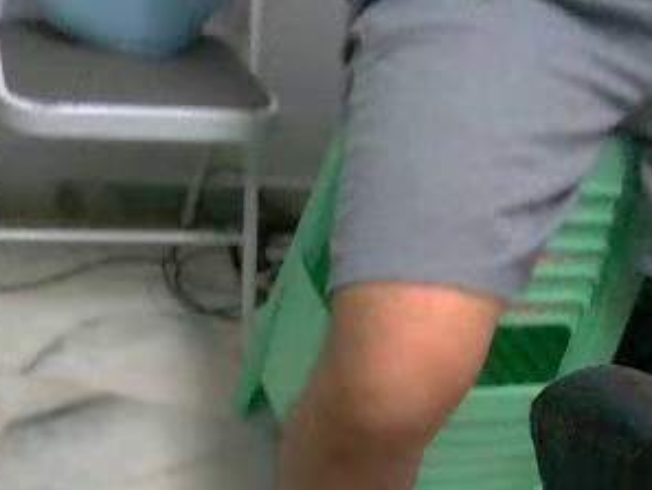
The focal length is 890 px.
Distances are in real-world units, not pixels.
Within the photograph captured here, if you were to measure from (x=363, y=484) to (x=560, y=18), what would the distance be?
1.240 feet

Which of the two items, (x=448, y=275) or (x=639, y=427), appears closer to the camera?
(x=639, y=427)

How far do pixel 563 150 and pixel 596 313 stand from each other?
26.0 centimetres

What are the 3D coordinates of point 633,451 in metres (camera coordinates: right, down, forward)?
(0.028, 0.019, 0.086)

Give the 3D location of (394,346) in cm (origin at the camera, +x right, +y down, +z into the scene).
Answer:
(4.4, 7.0, 61.5)

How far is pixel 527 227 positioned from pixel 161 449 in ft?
2.009

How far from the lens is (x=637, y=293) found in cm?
91.1

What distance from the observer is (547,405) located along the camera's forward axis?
10.5cm

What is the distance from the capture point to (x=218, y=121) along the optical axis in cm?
110.5

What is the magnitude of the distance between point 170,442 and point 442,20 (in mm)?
641

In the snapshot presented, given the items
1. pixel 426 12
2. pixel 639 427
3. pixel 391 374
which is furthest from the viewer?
pixel 426 12

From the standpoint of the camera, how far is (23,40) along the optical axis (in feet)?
3.835

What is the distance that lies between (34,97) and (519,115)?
0.592 m

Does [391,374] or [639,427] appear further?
[391,374]

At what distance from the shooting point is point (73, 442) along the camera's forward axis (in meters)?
1.072

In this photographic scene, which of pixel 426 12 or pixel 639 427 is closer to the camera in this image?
pixel 639 427

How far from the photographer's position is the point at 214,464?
1097 mm

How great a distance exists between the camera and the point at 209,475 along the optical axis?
1.081 metres

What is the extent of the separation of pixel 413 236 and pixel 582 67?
195 millimetres

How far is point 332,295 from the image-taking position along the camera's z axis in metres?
0.668

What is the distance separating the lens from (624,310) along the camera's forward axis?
911 millimetres

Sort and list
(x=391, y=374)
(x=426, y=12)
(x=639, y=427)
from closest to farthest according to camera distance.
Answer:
1. (x=639, y=427)
2. (x=391, y=374)
3. (x=426, y=12)

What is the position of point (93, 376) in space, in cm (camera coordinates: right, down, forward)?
(-31.7, 18.0, 117.8)
